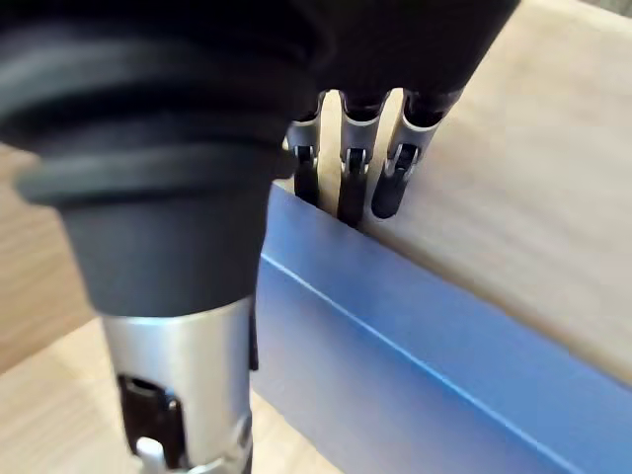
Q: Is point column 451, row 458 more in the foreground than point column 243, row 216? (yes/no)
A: No
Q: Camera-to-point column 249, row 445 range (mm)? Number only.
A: 82
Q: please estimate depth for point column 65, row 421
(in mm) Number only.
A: 273
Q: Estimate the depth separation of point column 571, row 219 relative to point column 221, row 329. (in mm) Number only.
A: 45
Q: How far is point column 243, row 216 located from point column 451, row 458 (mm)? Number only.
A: 142
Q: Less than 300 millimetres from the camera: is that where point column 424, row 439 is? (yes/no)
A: Yes
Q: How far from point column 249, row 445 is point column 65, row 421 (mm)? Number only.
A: 305
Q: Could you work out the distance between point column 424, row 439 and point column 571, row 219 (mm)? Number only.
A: 115
